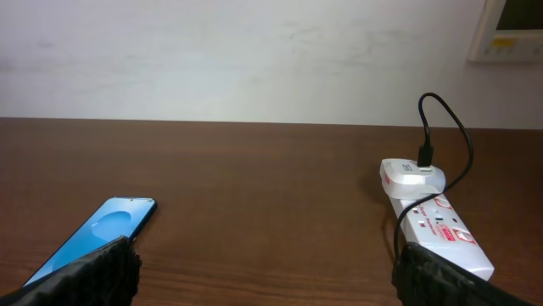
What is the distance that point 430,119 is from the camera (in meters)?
0.597

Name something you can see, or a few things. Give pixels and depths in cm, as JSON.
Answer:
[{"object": "pale wall", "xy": [254, 59], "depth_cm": 57.1}]

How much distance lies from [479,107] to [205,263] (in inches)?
24.37

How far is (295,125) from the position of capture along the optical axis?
62.2 centimetres

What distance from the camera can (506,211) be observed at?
0.366 metres

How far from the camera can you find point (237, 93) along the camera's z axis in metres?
0.612

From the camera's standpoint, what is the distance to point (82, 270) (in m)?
0.069

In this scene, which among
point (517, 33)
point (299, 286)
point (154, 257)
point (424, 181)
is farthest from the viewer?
point (517, 33)

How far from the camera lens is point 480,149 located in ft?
1.695

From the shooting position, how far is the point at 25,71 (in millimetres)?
633

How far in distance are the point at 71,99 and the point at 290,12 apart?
55.2 centimetres

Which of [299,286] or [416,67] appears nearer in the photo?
[299,286]

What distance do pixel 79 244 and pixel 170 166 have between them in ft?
0.613

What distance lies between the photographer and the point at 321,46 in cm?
54.6

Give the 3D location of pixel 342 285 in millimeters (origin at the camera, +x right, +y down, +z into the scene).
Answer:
(74, 133, 275)

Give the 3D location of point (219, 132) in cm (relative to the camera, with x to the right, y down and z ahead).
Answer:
(-10.7, -4.3, 59.6)

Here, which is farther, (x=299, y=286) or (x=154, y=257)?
(x=154, y=257)

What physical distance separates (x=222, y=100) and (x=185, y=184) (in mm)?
256
